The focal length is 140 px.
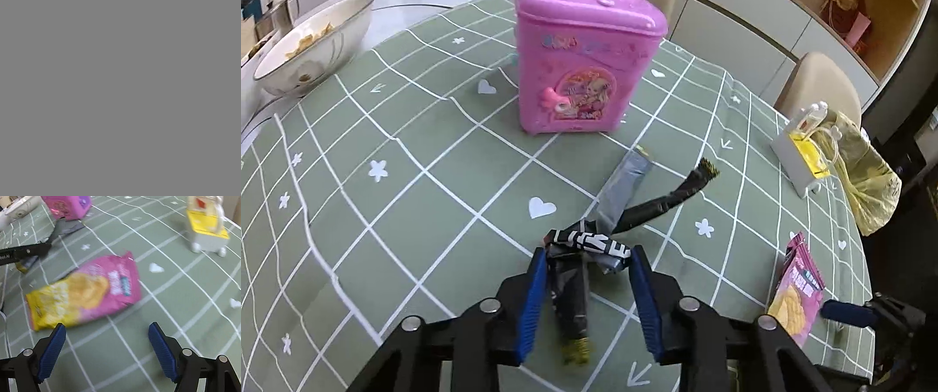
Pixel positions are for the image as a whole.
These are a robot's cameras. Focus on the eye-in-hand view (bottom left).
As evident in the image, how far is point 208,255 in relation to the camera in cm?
15.1

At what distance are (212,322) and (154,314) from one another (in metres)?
0.064

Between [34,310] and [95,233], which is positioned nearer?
[34,310]

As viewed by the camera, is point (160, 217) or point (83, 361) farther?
point (160, 217)

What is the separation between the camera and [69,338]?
133mm

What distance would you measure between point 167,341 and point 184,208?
0.795 feet

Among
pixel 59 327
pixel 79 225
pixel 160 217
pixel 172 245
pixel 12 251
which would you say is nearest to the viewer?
pixel 59 327

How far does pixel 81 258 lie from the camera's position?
181 mm

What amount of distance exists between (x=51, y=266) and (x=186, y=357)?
7.93 inches

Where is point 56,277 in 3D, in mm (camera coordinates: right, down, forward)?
(-87, -22, 173)

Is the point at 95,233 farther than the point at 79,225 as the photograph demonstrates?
No

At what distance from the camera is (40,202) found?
35.0cm

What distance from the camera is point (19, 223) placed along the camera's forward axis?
1.060ft

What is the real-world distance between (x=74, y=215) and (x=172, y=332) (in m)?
0.253

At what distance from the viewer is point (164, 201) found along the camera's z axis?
22.2 cm

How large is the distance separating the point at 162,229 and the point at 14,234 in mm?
399

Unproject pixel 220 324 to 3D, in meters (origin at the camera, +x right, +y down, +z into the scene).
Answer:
(0.105, 0.032, 0.112)

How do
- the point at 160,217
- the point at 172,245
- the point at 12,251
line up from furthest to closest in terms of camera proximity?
the point at 160,217 → the point at 172,245 → the point at 12,251

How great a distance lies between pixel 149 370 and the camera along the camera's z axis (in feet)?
0.355

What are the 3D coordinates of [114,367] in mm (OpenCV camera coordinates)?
(-4, 68, 114)

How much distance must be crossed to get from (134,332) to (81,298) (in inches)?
2.51

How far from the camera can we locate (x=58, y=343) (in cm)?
9.4

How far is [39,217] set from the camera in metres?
0.296
